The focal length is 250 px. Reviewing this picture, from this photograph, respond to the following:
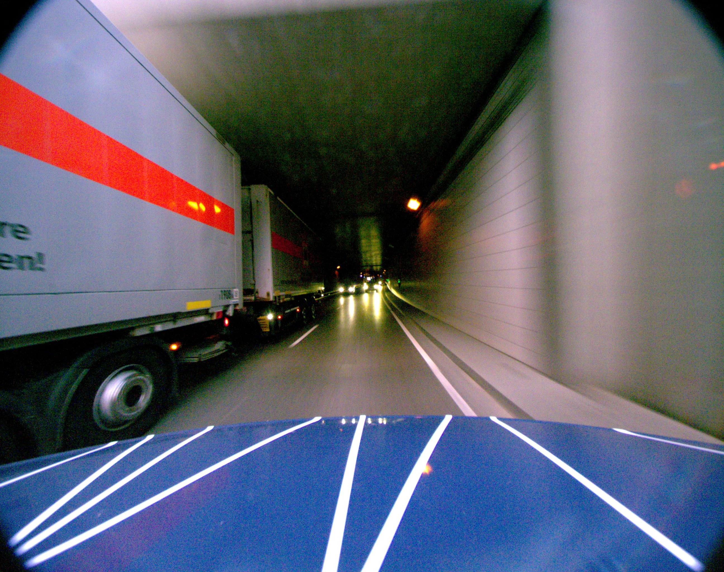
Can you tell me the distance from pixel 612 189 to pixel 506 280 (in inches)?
81.3

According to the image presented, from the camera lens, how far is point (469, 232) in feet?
18.3

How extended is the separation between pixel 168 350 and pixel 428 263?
26.6ft

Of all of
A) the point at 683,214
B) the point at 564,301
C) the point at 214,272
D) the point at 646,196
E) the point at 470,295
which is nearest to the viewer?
the point at 683,214

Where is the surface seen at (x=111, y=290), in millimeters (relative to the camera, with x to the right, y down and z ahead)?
(-2229, 13, 2249)

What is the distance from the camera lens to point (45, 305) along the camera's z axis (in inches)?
70.0

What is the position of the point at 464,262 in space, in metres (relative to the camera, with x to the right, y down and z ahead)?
(2.40, -0.63, 6.02)

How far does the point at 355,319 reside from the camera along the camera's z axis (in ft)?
38.3

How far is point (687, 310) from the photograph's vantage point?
71.8 inches

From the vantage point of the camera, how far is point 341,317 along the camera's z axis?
12.5 metres

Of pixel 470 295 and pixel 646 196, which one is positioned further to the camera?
pixel 470 295

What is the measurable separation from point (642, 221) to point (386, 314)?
10.4 metres

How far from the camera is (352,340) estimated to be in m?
7.51

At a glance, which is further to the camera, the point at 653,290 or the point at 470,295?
the point at 470,295

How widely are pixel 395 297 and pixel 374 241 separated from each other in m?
4.98

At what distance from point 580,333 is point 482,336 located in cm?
256

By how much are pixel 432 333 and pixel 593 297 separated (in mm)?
4542

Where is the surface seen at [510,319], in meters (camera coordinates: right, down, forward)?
(2.45, 0.50, 4.23)

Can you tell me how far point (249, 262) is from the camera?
602 cm

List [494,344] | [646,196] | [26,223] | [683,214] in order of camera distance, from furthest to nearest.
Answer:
[494,344], [646,196], [683,214], [26,223]

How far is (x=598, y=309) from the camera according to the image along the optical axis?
259 cm

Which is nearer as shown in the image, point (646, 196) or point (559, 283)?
point (646, 196)

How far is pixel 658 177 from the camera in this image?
75.9 inches
